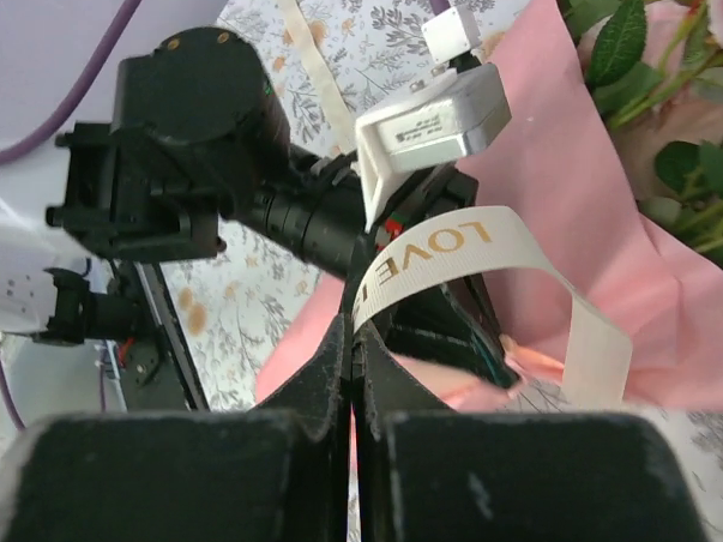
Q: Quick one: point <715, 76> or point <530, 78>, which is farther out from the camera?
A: point <530, 78>
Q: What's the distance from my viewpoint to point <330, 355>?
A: about 10.7 centimeters
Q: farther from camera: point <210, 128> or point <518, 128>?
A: point <518, 128>
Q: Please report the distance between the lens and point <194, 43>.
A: about 19.3 centimeters
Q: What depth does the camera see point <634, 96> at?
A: about 26.8 centimeters
